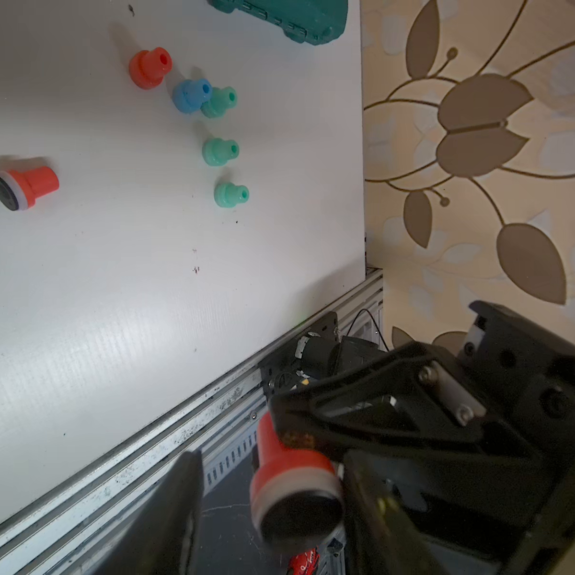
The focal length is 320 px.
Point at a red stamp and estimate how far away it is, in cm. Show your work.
Location: (150, 67)
Edges: (134, 83), (166, 50)
Size in the image = √((166 - 134)² + (83 - 50)²) = 46 px
True size ≈ 4.0 cm
Distance = focal length · true size / size in the image = 320 · 4.0 / 46 = 27.8 cm
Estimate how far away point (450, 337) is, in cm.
68.2
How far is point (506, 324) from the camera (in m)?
0.141
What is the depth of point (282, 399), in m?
0.115
